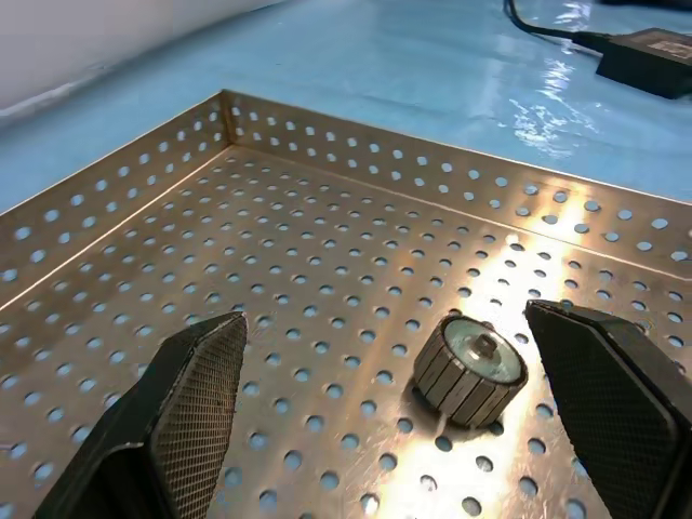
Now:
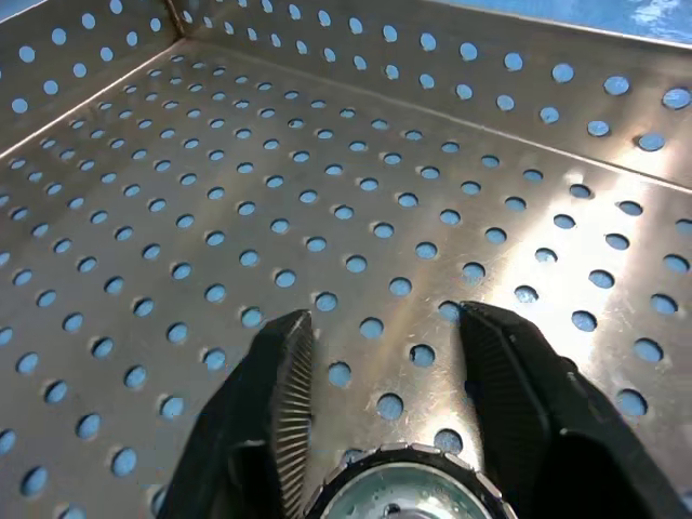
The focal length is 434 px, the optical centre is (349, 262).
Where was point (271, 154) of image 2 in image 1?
[301, 217]
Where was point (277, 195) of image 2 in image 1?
[311, 244]
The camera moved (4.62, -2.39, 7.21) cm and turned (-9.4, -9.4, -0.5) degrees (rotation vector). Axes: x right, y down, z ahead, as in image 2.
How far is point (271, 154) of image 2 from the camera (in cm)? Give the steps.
Same point in image 1: (301, 217)
Lens distortion: small
Without the rotation = (301, 217) rotated by (9.4, 9.4, 0.5) degrees = (373, 143)
Parallax in x = 373 - 271 = 102 px
Pixels from centre = 373 - 349 = 24 px
Depth = (focal length × move right - pixels from centre × move ahead) / parallax = (434 × 4.62 - 24 × 7.21) / 102 = (2005.08 - 173.04) / 102 = 1832.04 / 102 = 18.0 cm
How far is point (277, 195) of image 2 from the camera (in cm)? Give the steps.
Same point in image 1: (311, 244)
Lens distortion: small
Without the rotation = (311, 244) rotated by (9.4, 9.4, 0.5) degrees = (383, 171)
Parallax in x = 383 - 277 = 106 px
Pixels from centre = 383 - 349 = 34 px
Depth = (focal length × move right - pixels from centre × move ahead) / parallax = (434 × 4.62 - 34 × 7.21) / 106 = (2005.08 - 245.14) / 106 = 1759.94 / 106 = 16.6 cm
